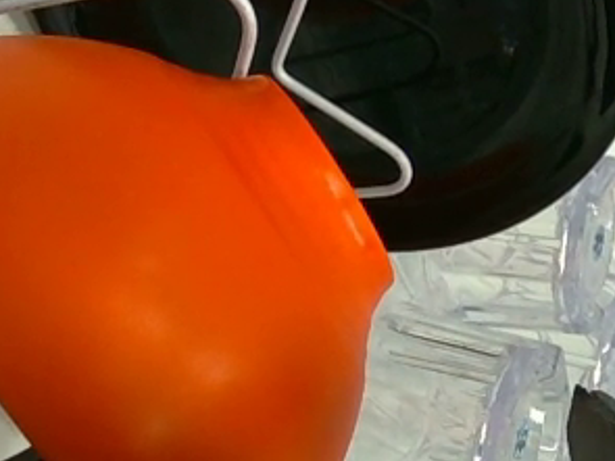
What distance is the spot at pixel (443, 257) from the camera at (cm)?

28.8

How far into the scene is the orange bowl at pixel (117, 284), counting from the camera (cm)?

9.4

